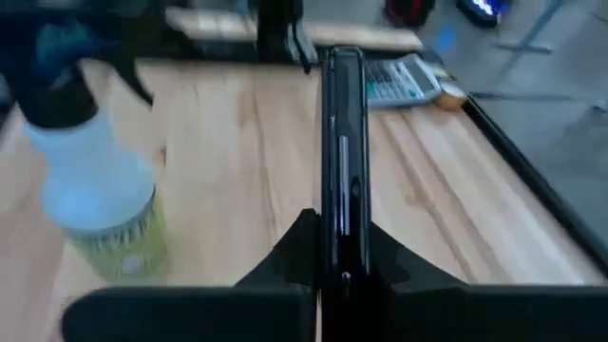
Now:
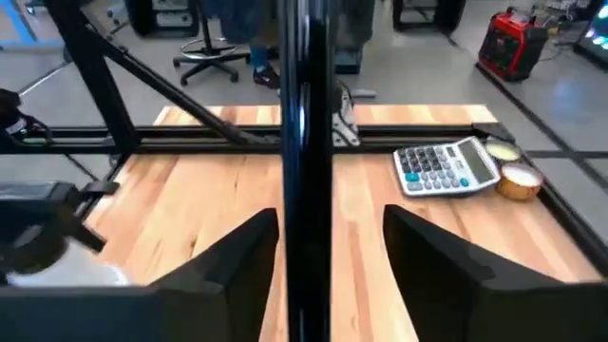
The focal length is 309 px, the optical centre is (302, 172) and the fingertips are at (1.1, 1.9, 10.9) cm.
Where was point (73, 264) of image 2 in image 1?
[100, 132]
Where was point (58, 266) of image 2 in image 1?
[87, 128]
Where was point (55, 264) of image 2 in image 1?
[86, 124]
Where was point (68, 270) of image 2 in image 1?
[96, 136]
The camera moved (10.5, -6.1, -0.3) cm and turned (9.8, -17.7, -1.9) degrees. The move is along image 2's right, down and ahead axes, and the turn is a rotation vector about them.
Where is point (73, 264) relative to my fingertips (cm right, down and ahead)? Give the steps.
Same point in image 1: (100, 132)
Lens distortion: small
Corrected for the turn = (100, 132) rotated by (-9.8, 17.7, 1.9) degrees = (218, 183)
Parallax in x = 218 − 73 = 145 px
Pixels from centre = 218 − 302 = -84 px
Depth = (focal length × move right − pixels from centre × move ahead) ÷ parallax = (309 × 10.5 − (-84) × (-0.3)) ÷ 145 = (3244.5 − 25.2) ÷ 145 = 3219.3 ÷ 145 = 22.2 cm
Right of the camera ≈ -16.7 cm
Down from the camera ≈ 6.7 cm
Offset = (right, down, depth) − fingertips = (-16.7, 6.7, 22.2) − (1.1, 1.9, 10.9) = (-17.8, 4.8, 11.3) cm
Between the fingers? no
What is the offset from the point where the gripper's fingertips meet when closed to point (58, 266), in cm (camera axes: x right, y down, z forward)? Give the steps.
Same point in image 1: (87, 128)
Lens distortion: small
Corrected for the turn = (87, 128) rotated by (-9.8, 17.7, 1.9) degrees = (209, 179)
Parallax in x = 209 − 58 = 151 px
Pixels from centre = 209 − 302 = -93 px
Depth = (focal length × move right − pixels from centre × move ahead) ÷ parallax = (309 × 10.5 − (-93) × (-0.3)) ÷ 151 = (3244.5 − 27.9) ÷ 151 = 3216.6 ÷ 151 = 21.3 cm
Right of the camera ≈ -17.0 cm
Down from the camera ≈ 6.6 cm
Offset = (right, down, depth) − fingertips = (-17.0, 6.6, 21.3) − (1.1, 1.9, 10.9) = (-18.1, 4.7, 10.4) cm
Between the fingers? no
